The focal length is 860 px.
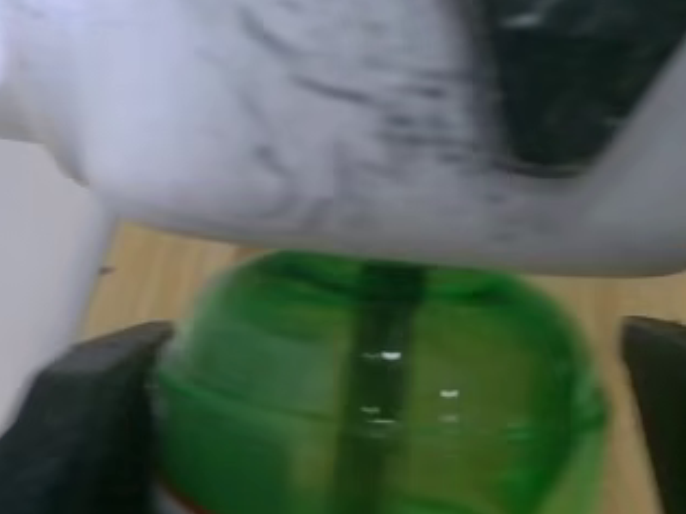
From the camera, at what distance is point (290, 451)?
0.074m

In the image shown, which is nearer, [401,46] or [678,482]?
[401,46]

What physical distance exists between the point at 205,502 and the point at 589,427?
37 mm

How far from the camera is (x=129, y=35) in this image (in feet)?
0.193

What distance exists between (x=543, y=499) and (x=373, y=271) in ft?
0.086

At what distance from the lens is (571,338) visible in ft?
0.281

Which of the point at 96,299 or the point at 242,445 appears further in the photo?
the point at 96,299

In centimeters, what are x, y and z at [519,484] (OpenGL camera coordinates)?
(1.6, -2.1, -7.8)

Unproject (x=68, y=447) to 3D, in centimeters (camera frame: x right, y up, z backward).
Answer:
(-2.1, -1.5, -6.7)

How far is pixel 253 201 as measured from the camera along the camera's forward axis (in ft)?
0.189

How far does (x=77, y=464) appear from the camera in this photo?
6.6cm

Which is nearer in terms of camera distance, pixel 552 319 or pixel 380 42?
pixel 380 42

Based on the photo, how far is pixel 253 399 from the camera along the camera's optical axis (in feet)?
0.248

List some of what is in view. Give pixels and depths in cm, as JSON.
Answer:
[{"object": "heater", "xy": [334, 44], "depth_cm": 5.5}]

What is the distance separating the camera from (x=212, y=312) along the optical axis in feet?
0.279

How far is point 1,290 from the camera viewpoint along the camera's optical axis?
26.5 centimetres

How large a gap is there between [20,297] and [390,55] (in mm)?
243
